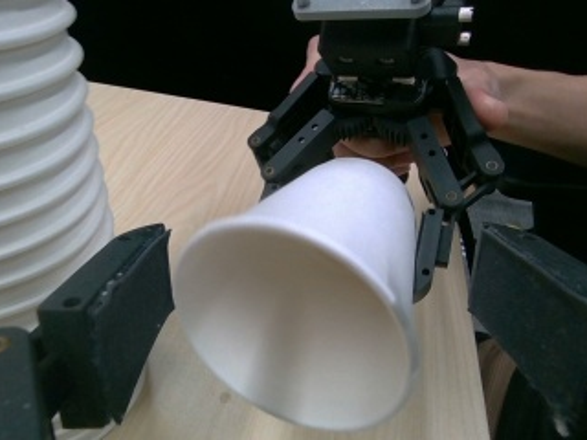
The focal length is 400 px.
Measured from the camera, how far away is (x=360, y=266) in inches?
4.00

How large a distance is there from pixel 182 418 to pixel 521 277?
0.660ft

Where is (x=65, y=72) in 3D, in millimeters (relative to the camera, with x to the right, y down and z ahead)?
(-70, -45, 120)

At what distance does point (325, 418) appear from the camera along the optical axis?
0.140 m

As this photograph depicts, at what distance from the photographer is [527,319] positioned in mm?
76

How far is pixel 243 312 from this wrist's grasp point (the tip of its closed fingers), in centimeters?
5.3

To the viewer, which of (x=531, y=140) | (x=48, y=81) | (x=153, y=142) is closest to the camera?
(x=48, y=81)

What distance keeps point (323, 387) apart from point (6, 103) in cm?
13.4

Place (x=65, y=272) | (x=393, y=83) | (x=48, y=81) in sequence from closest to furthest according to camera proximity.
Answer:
1. (x=48, y=81)
2. (x=65, y=272)
3. (x=393, y=83)

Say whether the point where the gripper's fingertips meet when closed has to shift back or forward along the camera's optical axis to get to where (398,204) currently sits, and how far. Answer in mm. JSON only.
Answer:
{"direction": "forward", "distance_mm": 42}

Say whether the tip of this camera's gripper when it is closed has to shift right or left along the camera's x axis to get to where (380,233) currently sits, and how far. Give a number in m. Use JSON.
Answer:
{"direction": "right", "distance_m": 0.020}

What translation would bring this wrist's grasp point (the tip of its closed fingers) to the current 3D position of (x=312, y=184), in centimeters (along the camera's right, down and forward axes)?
(0.0, -2.0, 2.7)

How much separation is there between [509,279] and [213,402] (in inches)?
7.64

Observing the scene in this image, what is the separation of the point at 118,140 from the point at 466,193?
1.293 feet

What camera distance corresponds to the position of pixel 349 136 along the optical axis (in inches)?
8.35

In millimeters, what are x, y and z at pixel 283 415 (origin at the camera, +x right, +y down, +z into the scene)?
(-4, 73, 148)

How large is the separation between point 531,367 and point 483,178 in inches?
4.54

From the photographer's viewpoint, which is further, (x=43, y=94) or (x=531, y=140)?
(x=531, y=140)

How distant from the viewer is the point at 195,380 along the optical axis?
235 millimetres

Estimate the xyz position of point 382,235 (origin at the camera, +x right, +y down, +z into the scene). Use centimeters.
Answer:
(2.7, 0.5, 12.4)

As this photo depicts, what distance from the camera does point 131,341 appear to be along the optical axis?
0.250ft

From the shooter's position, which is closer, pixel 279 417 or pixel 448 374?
pixel 279 417

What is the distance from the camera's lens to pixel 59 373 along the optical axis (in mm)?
64

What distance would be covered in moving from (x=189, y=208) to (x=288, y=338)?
9.38 inches

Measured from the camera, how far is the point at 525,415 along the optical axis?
279 mm

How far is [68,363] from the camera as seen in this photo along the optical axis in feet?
0.214

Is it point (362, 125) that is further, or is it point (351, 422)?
point (362, 125)
